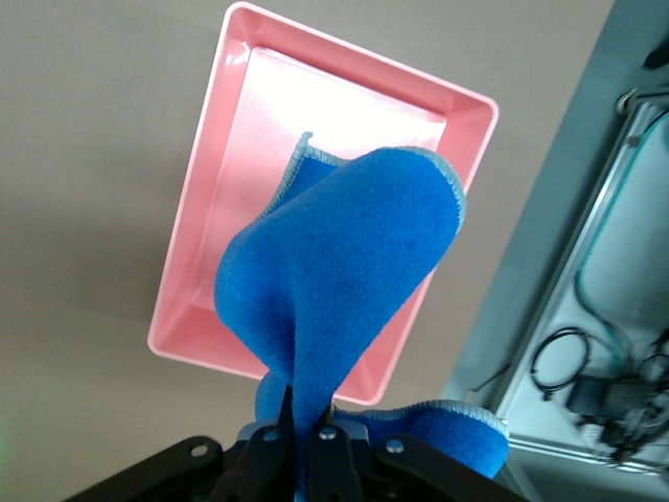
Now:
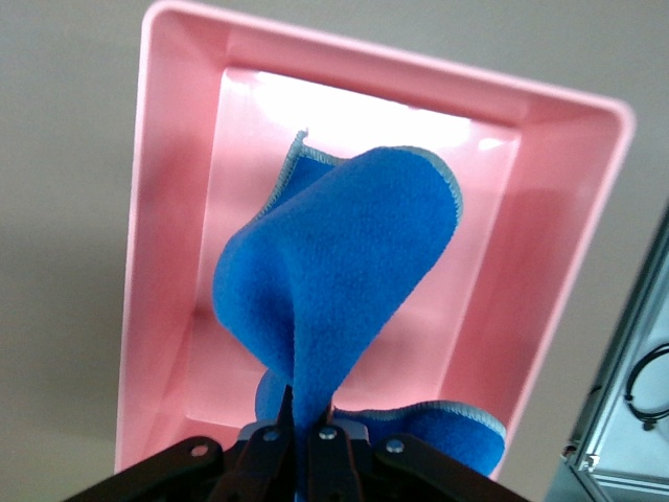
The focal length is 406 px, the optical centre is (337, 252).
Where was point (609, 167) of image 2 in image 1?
[487, 138]
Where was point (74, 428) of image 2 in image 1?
[98, 311]
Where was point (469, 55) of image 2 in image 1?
[419, 64]
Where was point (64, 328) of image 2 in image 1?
[103, 228]
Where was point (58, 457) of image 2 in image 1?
[81, 334]
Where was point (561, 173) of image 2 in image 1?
[465, 144]
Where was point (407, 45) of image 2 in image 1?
[379, 51]
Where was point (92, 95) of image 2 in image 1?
[155, 54]
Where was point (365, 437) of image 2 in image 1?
on the gripper
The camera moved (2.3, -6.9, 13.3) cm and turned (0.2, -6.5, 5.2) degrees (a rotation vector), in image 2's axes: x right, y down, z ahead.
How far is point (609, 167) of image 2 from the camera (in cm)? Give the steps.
Same point in image 1: (487, 138)
Lens distortion: small
Without the rotation = (487, 138) rotated by (-0.2, 6.5, -5.2) degrees = (530, 118)
Shift in x = 530 - 609 = -79 px
Pixels from centre = 530 - 337 = 193 px
Depth = (focal length · move right - pixels from centre · move ahead) / shift = (406 · 2.3 - 193 · 13.3) / (-79) = (933.8 - 2566.9) / (-79) = -1633.1 / (-79) = 20.7 cm
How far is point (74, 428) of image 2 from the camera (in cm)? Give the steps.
Same point in image 1: (98, 311)
Lens distortion: small
Without the rotation = (98, 311) rotated by (-0.2, 6.5, -5.2) degrees = (162, 327)
Shift in y = 327 - 428 = -101 px
Pixels from centre = 327 - 252 = 75 px
Depth = (focal length · move down - pixels from centre · move ahead) / shift = (406 · (-6.9) - 75 · 13.3) / (-101) = (-2801.4 - 997.5) / (-101) = -3798.9 / (-101) = 37.6 cm
